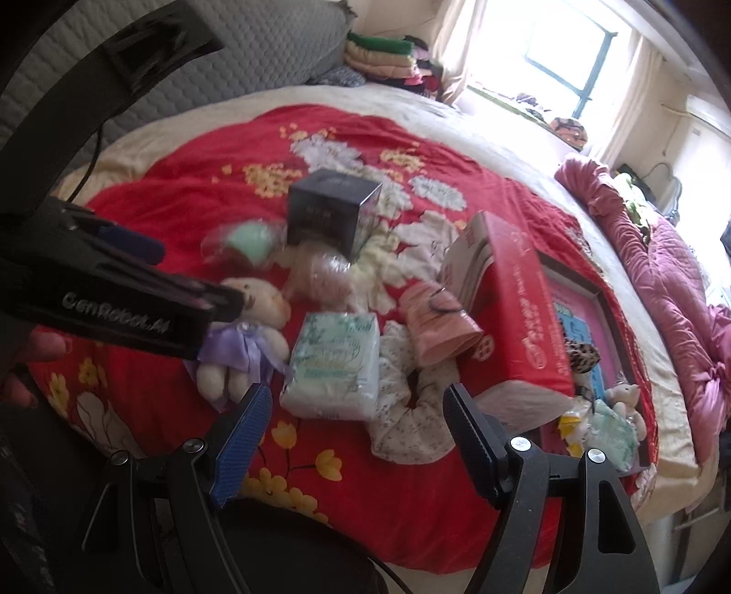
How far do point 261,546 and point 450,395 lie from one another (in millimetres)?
149

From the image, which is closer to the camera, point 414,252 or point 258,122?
point 414,252

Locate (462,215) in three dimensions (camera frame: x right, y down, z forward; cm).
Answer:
(16.0, -15.3, 40.4)

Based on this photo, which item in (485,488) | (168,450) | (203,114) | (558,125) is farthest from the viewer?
(558,125)

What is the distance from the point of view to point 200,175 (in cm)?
32.4

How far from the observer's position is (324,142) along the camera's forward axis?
0.485m

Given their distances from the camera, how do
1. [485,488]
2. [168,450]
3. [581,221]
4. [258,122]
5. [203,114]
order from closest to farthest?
1. [485,488]
2. [168,450]
3. [258,122]
4. [203,114]
5. [581,221]

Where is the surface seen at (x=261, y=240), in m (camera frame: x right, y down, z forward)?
(-0.088, -0.065, 0.235)

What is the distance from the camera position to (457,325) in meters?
0.172

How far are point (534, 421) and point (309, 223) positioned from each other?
10.22 inches

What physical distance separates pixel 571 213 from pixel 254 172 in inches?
35.23

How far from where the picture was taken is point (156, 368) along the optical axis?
0.534ft

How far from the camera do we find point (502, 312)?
160mm

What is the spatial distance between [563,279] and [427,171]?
0.325 metres

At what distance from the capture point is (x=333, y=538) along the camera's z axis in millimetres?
140

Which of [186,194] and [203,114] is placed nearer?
[186,194]

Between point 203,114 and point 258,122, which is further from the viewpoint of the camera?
point 203,114

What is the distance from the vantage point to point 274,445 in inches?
6.09

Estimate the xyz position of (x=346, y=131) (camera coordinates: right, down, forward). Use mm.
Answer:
(-29, -401, 532)

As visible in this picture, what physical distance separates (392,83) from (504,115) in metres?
1.470

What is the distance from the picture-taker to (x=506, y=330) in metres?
0.151

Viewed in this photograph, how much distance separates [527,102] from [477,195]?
322.5cm

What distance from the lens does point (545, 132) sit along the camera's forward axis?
198.1cm
